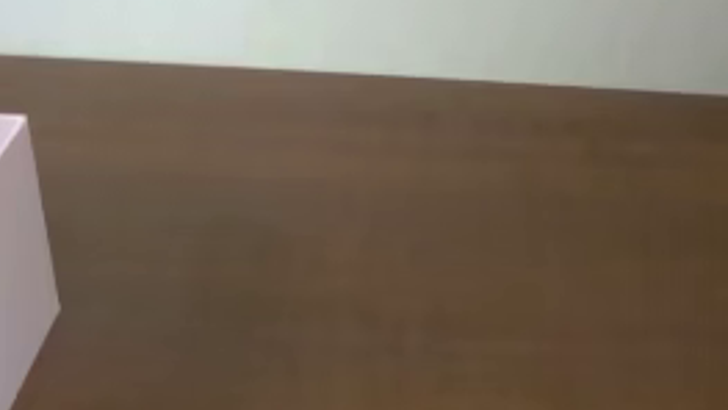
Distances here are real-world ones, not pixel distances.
straight-line distance the spot at pixel [150, 12] to the spot at pixel [712, 303]: 41.1 cm
the spot at pixel [413, 29] farther than the spot at pixel [524, 245] by: 16.0 cm
depth reading for the spot at pixel [56, 272]: 42.3 cm
the spot at pixel [712, 303] depth from viewpoint: 41.7 cm
